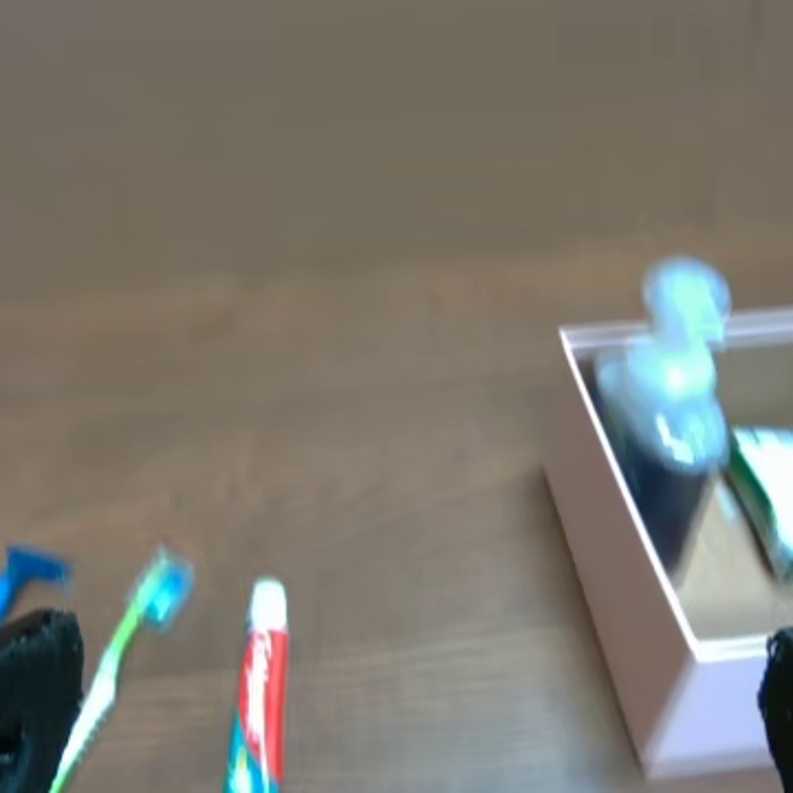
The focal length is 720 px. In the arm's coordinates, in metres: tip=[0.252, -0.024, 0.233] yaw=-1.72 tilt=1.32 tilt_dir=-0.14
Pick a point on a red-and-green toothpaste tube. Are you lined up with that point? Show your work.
Red-and-green toothpaste tube: at (256, 734)
Spot straight below the gripper: below the picture
Error right in the picture ≈ -0.076 m
Error up in the picture ≈ 0.094 m
Picture right, in the arm's axes = (cos(yaw), sin(yaw)) = (cos(-1.72), sin(-1.72)) = (-0.149, -0.989)
Picture up, in the arm's axes = (-sin(yaw), cos(yaw)) = (0.989, -0.149)
Move = error right × picture right + error up × picture up = -0.076 × (-0.149, -0.989) + 0.094 × (0.989, -0.149) = (0.104, 0.061) m
Target = tip + move = (0.252, -0.024) + (0.104, 0.061) = (0.356, 0.037) m
Distance to move = √(0.104² + 0.061²) = 0.121 m
Lined up (within 0.02 m)? 0.121 ≥ 0.02, so no
